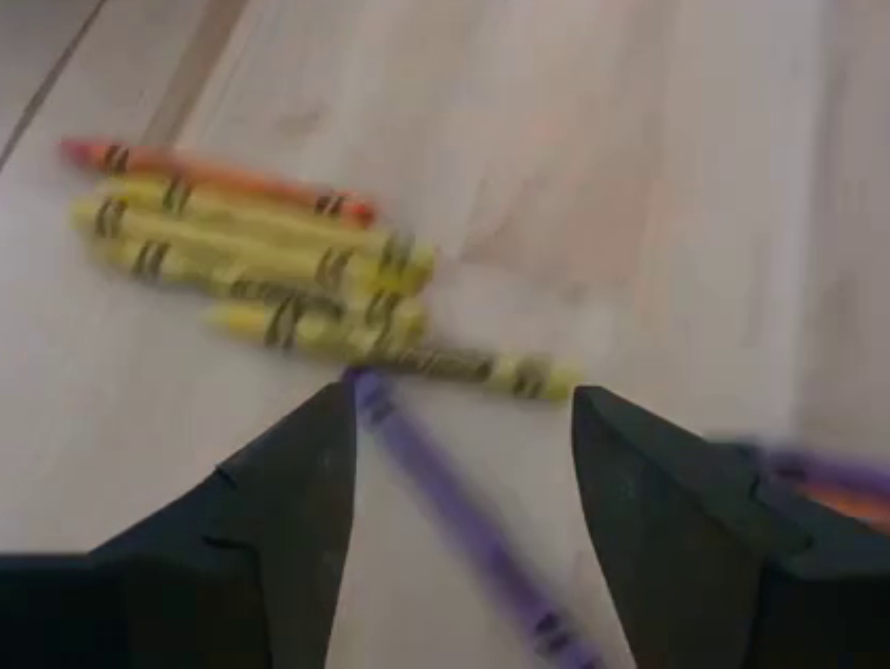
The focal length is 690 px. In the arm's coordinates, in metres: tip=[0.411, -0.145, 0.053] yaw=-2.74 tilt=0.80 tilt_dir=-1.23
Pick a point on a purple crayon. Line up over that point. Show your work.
Purple crayon: pixel (450, 507)
Going straight down, the gripper lands at: (434, 480)
Offset right in the image ≈ 0.004 m
Offset up in the image ≈ -0.006 m
Image right, in the arm's axes = (cos(yaw), sin(yaw)) = (cos(-2.74), sin(-2.74)) = (-0.920, -0.391)
Image up, in the arm's axes = (-sin(yaw), cos(yaw)) = (0.391, -0.920)
Move = offset right · image right + offset up · image up = 0.004 · (-0.920, -0.391) + (-0.006) · (0.391, -0.920) = (-0.006, 0.004) m
New position = tip + move = (0.411, -0.145) + (-0.006, 0.004) = (0.405, -0.141) m
Distance to move = √((-0.006)² + 0.004²) = 0.007 m
Lined up already (within 0.02 m)? 0.007 < 0.02, so yes
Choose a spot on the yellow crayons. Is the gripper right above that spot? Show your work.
Yellow crayons: pixel (260, 256)
Going straight down, the gripper lands at: (434, 480)
Offset right in the image ≈ -0.043 m
Offset up in the image ≈ 0.054 m
Image right, in the arm's axes = (cos(yaw), sin(yaw)) = (cos(-2.74), sin(-2.74)) = (-0.920, -0.391)
Image up, in the arm's axes = (-sin(yaw), cos(yaw)) = (0.391, -0.920)
Move = offset right · image right + offset up · image up = -0.043 · (-0.920, -0.391) + 0.054 · (0.391, -0.920) = (0.061, -0.033) m
New position = tip + move = (0.411, -0.145) + (0.061, -0.033) = (0.472, -0.178) m
Distance to move = √(0.061² + (-0.033)²) = 0.069 m
Lined up (within 0.02 m)? 0.069 ≥ 0.02, so no
